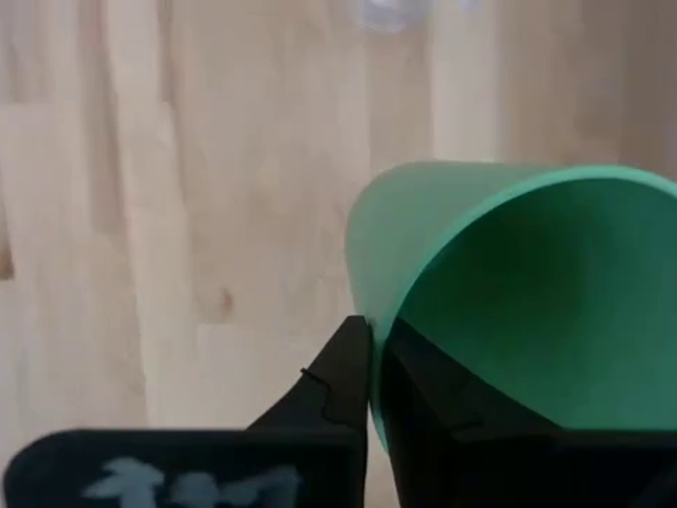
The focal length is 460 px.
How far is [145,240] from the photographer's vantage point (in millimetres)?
345

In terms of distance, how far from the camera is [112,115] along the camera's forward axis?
333 millimetres

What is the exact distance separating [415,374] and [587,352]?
0.286 feet

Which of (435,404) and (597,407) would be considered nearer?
(435,404)

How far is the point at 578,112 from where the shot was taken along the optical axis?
0.339 m

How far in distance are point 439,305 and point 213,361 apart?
0.236 m

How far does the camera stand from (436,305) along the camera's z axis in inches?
7.00

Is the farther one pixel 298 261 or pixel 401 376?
pixel 298 261

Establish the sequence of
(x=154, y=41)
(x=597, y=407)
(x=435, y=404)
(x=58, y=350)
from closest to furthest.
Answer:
1. (x=435, y=404)
2. (x=597, y=407)
3. (x=154, y=41)
4. (x=58, y=350)

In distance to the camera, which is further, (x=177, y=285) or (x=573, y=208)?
(x=177, y=285)

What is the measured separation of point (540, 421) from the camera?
6.0 cm

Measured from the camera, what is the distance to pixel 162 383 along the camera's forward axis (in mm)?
359

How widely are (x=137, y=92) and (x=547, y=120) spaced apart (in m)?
0.304

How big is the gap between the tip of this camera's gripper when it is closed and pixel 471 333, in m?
0.071

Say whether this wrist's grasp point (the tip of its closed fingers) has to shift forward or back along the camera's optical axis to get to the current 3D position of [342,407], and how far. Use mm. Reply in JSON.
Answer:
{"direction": "back", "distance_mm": 47}

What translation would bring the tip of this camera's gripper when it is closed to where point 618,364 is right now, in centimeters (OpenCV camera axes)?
(6.9, 1.1, 1.7)

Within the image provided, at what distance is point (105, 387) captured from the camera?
1.177 feet

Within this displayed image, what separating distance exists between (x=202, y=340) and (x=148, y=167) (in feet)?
0.457

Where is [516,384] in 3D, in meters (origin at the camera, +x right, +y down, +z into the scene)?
(0.056, 0.041, 0.144)

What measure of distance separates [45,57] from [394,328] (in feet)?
1.190

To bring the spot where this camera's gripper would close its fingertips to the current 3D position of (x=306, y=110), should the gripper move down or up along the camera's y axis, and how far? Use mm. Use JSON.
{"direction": "up", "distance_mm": 124}

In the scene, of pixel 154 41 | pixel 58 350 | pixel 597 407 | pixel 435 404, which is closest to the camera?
pixel 435 404

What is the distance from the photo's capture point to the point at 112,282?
1.144 ft

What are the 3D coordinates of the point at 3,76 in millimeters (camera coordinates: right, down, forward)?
(-249, -131, 328)

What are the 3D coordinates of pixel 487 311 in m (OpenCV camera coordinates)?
(0.055, 0.021, 0.169)

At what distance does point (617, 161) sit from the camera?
1.130 feet

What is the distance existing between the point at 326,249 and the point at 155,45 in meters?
0.194
